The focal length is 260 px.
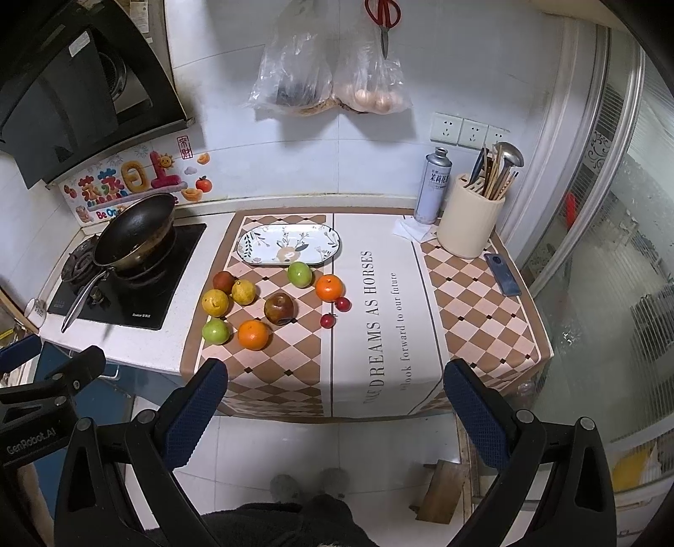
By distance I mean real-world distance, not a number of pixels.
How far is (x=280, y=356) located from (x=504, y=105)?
914 millimetres

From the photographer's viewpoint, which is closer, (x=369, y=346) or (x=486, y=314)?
(x=369, y=346)

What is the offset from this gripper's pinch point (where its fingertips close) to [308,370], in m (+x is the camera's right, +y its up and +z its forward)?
(-0.055, -0.131, 0.365)

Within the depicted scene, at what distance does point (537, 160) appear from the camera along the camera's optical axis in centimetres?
55.3

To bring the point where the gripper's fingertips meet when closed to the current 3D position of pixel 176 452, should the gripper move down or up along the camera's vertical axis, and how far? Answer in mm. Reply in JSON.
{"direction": "down", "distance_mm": 19}

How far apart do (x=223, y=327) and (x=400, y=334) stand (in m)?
0.377

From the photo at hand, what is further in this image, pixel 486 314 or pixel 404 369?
pixel 486 314

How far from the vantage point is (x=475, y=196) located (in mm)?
545

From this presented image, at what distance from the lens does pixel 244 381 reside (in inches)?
19.07

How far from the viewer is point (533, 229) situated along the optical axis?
69.9cm

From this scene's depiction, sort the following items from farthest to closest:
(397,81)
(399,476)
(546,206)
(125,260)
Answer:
(399,476) > (546,206) > (125,260) > (397,81)

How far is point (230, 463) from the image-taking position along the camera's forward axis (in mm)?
953

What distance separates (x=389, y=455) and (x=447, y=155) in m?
1.228

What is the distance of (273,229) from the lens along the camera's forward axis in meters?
0.737

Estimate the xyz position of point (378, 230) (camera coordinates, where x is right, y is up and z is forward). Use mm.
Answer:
(128, 163, 758)

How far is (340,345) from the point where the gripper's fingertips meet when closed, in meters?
0.410

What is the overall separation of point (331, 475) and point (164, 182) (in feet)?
4.428

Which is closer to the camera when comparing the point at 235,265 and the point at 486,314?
the point at 486,314

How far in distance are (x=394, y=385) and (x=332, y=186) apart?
60.8 cm

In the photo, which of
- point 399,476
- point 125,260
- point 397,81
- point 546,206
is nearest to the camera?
point 397,81

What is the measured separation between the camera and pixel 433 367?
49.3 centimetres

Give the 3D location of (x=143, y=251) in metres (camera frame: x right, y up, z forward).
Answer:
(-0.490, 0.087, 0.530)

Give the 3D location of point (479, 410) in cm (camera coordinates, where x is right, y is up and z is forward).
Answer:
(5.2, -4.5, 7.5)

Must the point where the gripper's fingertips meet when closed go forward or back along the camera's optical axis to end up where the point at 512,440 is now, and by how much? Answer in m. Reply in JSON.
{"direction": "back", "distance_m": 0.074}

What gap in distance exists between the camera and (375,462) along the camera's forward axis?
3.210 feet

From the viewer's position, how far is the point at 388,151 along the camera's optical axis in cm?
68.6

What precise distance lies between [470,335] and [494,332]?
0.071m
